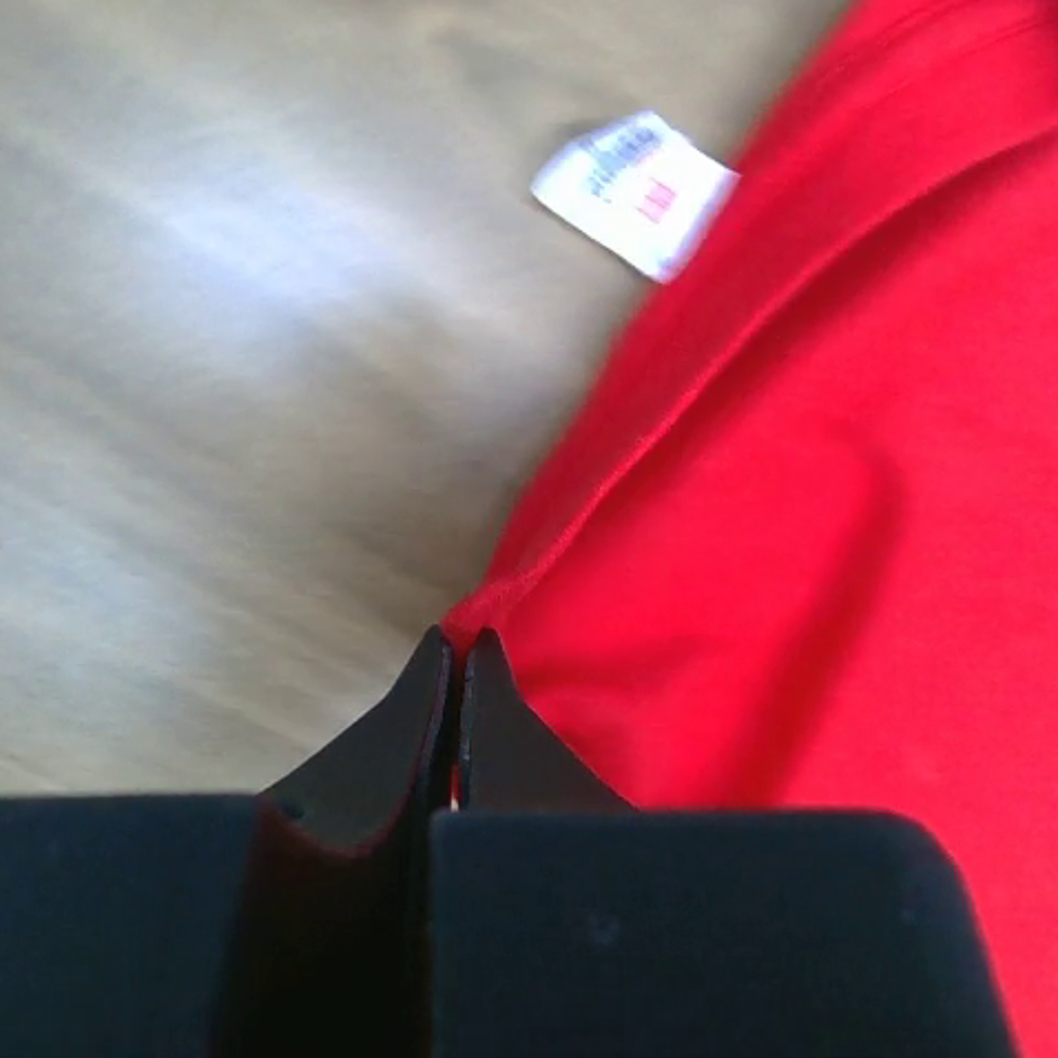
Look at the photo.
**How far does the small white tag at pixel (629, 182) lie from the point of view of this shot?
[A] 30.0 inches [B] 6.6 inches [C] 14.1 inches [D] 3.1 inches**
[B] 6.6 inches

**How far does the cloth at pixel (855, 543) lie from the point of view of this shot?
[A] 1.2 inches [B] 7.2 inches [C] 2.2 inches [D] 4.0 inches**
[B] 7.2 inches

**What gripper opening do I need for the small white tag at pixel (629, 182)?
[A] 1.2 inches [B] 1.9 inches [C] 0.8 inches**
[A] 1.2 inches

